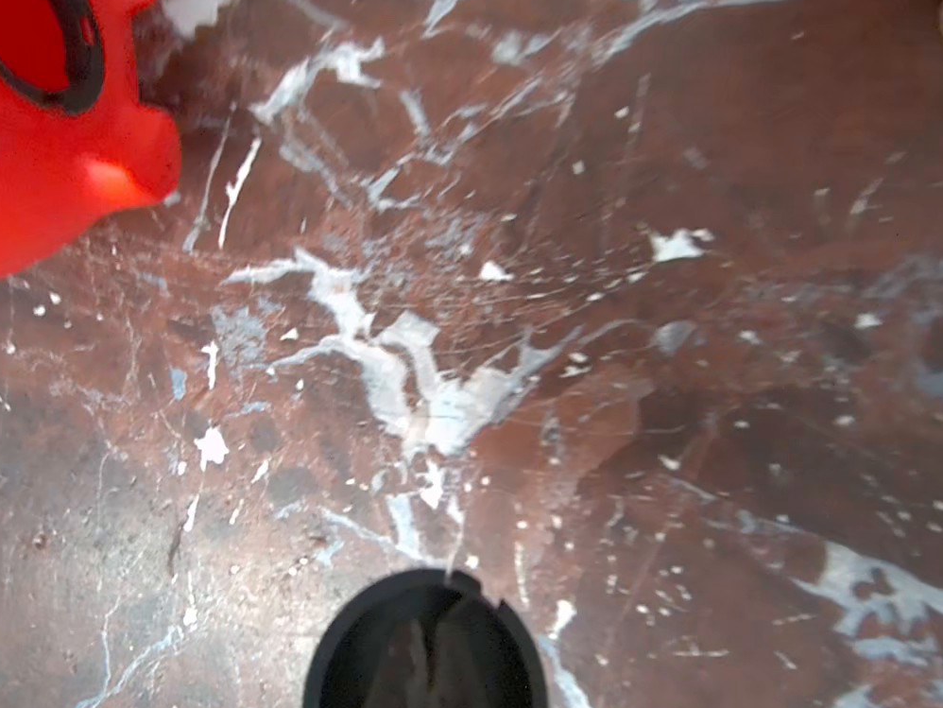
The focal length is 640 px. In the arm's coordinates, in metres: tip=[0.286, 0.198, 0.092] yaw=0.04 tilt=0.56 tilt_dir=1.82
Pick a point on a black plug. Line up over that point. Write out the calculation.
Black plug: at (337, 684)
Where the gripper would land: (462, 505)
Gap right in the picture ~ -0.012 m
Gap up in the picture ~ -0.005 m
Picture right, in the arm's axes = (cos(yaw), sin(yaw)) = (cos(0.04), sin(0.04)) = (0.999, 0.040)
Picture up, in the arm's axes = (-sin(yaw), cos(yaw)) = (-0.040, 0.999)
Move = gap right * picture right + gap up * picture up = -0.012 * (0.999, 0.040) + (-0.005) * (-0.040, 0.999) = (-0.012, -0.005) m
Target = tip + move = (0.286, 0.198) + (-0.012, -0.005) = (0.274, 0.193) m
Distance to move = sqrt((-0.012)**2 + (-0.005)**2) = 0.013 m
Lined up to begin with (within 0.02 m)? 0.013 < 0.02, so yes
